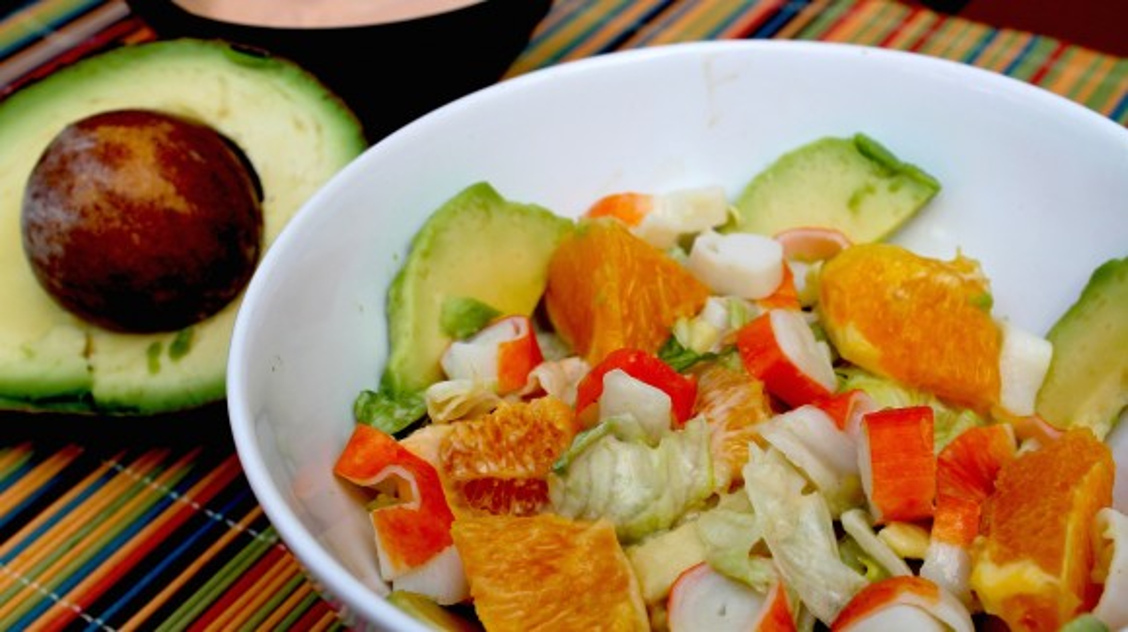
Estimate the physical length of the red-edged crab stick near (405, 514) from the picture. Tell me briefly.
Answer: Around 3.0 centimeters long.
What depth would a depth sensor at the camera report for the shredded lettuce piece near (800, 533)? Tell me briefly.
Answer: Somewhere near 26.0 centimeters.
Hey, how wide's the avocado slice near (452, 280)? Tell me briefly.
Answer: Best guess: 2.3 centimeters.
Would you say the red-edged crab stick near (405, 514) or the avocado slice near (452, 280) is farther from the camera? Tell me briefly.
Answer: The avocado slice is further away.
